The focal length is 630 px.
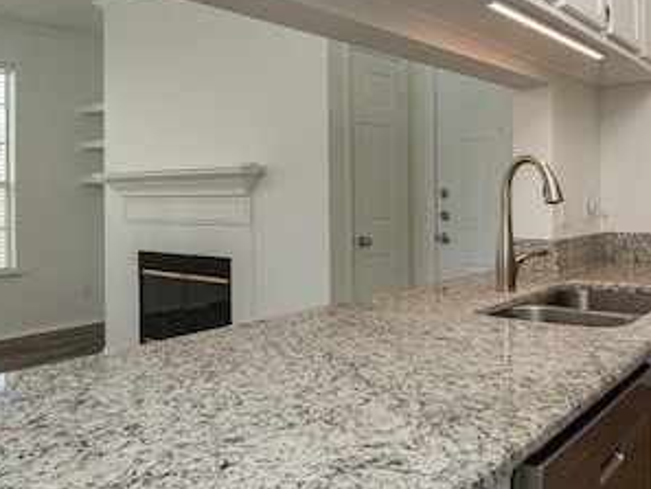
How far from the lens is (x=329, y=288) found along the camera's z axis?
3415mm

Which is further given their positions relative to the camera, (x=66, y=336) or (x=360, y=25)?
(x=66, y=336)

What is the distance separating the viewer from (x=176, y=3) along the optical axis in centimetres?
430

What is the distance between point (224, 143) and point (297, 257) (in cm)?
97

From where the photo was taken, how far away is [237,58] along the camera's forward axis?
391cm

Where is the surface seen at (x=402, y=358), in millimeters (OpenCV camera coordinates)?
(155, 217, 1229)

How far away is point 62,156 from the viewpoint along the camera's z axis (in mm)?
6041

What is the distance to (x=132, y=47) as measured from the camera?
470 cm

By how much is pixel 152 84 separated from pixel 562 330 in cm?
384

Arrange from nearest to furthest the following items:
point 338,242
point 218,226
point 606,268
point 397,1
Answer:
point 397,1 → point 606,268 → point 338,242 → point 218,226

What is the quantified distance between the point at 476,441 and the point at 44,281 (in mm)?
5835

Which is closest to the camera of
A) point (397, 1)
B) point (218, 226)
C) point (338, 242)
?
point (397, 1)

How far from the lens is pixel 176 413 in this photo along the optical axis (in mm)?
978

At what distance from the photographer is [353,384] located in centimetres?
108

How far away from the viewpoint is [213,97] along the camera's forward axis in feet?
13.5

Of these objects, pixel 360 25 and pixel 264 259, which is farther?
pixel 264 259

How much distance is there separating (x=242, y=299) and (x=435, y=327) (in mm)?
2541

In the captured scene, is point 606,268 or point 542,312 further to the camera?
point 606,268

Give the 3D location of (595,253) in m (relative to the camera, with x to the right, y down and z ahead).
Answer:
(1.21, 0.04, 2.68)

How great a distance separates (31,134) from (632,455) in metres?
5.81

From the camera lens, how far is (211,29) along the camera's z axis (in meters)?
4.07

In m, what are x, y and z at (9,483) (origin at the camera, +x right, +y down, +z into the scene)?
(-0.35, 0.26, 0.78)

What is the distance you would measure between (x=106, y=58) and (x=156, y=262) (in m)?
1.68
